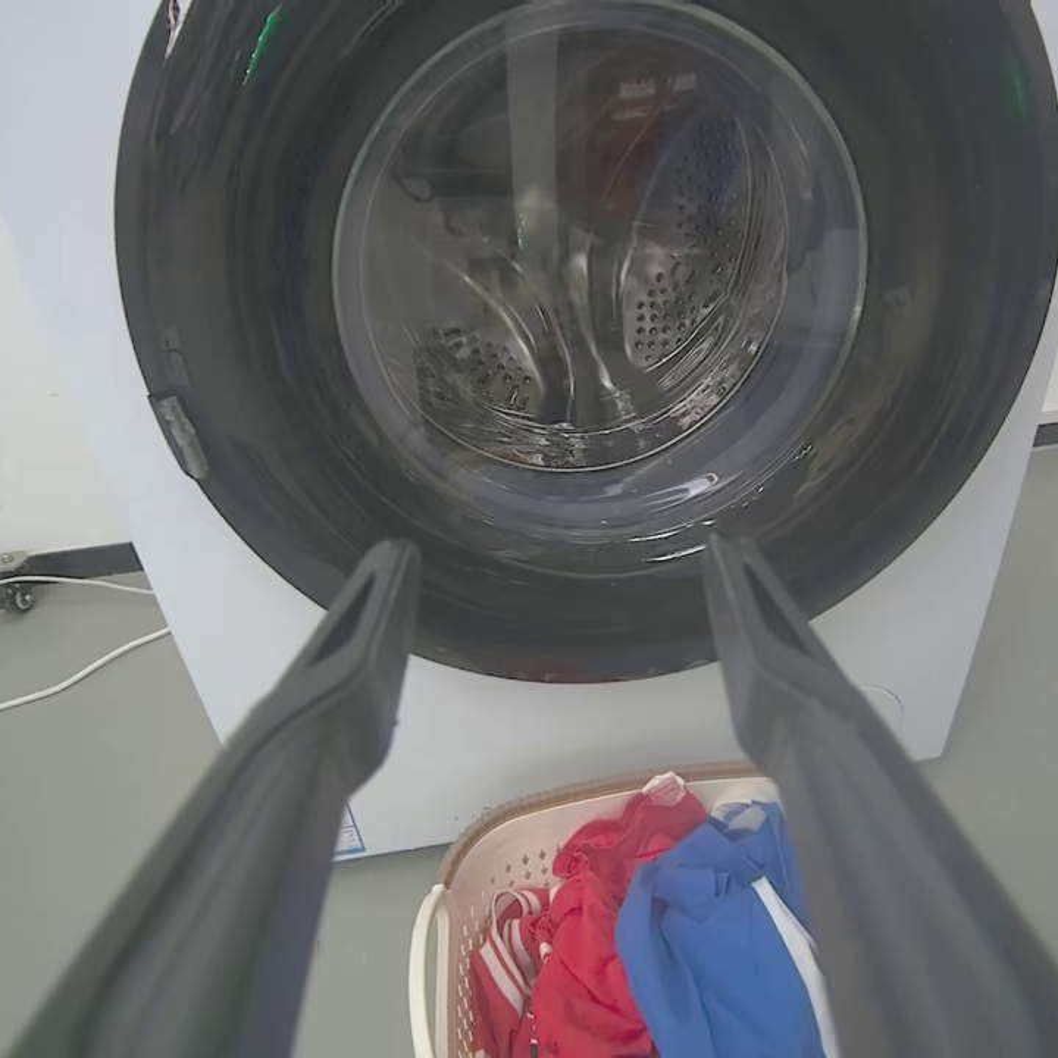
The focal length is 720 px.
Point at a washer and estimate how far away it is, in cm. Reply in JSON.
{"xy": [726, 274], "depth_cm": 45.2}
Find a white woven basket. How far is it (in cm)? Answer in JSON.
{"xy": [504, 850], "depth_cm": 51.7}
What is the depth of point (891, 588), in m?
0.552
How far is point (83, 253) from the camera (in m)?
0.361
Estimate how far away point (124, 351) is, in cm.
38.5
